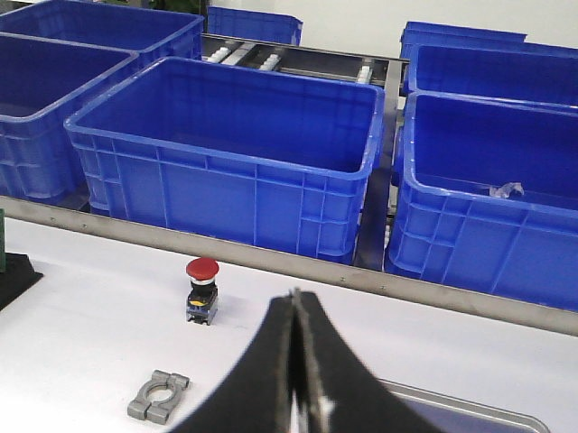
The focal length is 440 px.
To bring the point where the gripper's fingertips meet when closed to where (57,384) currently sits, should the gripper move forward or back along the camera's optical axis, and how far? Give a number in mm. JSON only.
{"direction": "forward", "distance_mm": 338}

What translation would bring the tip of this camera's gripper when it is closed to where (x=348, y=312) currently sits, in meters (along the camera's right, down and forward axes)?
(0.078, 0.107, 0.466)

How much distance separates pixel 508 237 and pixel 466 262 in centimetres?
6.2

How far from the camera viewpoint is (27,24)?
108.8 centimetres

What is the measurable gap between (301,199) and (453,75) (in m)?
0.633

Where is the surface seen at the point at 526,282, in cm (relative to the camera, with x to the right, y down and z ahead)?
(30.6, 9.7, 57.0)

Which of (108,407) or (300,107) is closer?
(108,407)

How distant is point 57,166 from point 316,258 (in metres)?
0.422

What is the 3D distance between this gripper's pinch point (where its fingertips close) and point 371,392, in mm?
47

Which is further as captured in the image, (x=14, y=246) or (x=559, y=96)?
(x=559, y=96)

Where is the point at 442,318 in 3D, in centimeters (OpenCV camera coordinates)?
(20.5, 14.8, 58.7)

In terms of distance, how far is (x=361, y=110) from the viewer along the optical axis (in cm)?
80.2

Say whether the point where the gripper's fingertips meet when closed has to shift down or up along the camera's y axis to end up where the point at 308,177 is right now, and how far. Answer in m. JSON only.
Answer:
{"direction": "up", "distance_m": 0.068}

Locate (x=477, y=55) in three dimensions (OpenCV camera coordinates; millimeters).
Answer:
(420, -332, 988)

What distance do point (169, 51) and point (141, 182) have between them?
17.25 inches

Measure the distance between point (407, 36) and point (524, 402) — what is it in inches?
57.60

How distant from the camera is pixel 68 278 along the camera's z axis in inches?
23.63

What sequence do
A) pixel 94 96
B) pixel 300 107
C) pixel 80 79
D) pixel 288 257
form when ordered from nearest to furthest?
pixel 288 257
pixel 94 96
pixel 300 107
pixel 80 79

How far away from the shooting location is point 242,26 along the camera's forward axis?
2.082 m

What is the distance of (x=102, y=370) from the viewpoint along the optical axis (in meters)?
0.474

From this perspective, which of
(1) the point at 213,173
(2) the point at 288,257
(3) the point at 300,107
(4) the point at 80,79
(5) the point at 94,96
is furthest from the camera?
(4) the point at 80,79

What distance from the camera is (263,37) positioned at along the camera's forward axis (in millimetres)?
2079

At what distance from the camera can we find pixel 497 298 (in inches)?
22.91

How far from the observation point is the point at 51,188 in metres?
0.693

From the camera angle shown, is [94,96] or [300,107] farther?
[300,107]

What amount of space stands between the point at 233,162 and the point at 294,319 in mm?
489

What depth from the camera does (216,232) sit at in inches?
25.82
